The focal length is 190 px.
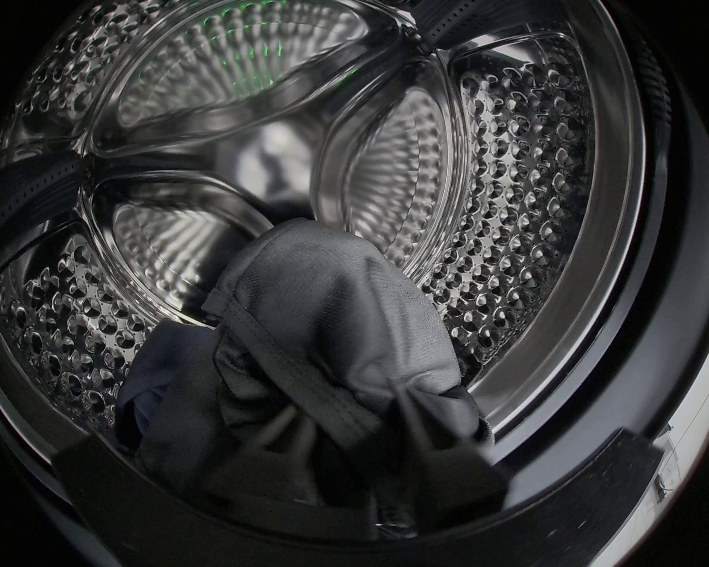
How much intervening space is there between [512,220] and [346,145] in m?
0.207

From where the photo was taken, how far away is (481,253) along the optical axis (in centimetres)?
22.0

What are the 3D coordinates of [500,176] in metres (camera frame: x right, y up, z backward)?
(0.183, 0.132, -0.182)

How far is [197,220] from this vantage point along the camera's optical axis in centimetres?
16.5

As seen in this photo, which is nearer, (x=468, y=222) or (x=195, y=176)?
(x=195, y=176)

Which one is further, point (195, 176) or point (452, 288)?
point (452, 288)

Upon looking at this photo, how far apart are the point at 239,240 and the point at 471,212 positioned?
0.299 meters

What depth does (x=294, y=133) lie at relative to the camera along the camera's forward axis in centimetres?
14.3

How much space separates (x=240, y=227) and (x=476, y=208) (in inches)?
11.61

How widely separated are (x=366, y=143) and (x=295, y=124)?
75 mm

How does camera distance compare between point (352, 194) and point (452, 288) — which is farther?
point (452, 288)

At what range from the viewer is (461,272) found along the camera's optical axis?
9.60 inches

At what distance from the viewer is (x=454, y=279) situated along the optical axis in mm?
253

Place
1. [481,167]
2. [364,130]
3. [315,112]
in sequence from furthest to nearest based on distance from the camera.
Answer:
[481,167] → [364,130] → [315,112]

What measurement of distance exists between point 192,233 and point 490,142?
0.373 m

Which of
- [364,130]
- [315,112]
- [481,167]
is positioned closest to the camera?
[315,112]

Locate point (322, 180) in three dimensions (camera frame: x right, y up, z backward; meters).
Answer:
(-0.030, 0.101, -0.175)

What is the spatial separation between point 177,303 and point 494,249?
0.418 m

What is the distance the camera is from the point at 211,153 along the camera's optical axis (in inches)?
5.09

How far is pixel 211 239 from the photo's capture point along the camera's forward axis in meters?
0.182

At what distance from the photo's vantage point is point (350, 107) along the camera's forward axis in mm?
142

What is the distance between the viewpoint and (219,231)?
0.590 ft

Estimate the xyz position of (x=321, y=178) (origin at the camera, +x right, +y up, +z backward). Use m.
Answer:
(-0.031, 0.103, -0.174)
